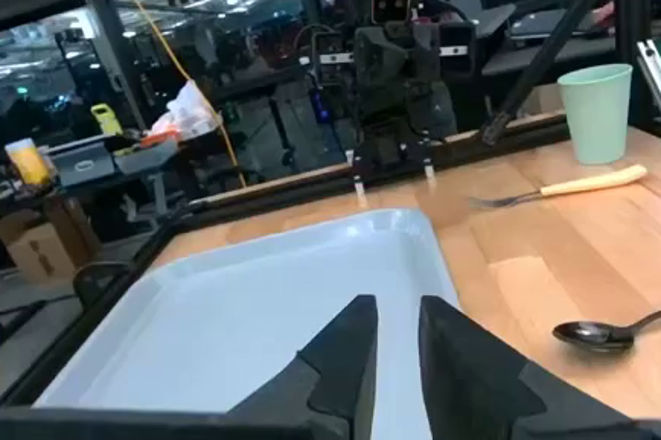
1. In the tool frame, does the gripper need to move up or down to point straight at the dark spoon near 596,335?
The gripper should go down.
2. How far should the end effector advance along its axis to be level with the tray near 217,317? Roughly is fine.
35 centimeters along the approach axis.
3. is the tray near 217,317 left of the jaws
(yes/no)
yes
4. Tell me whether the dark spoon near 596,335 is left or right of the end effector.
Should be right.
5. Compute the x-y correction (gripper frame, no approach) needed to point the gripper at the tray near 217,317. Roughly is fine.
Move 15 centimeters left and 20 centimeters down.
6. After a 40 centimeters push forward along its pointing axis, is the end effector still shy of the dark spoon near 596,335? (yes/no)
no
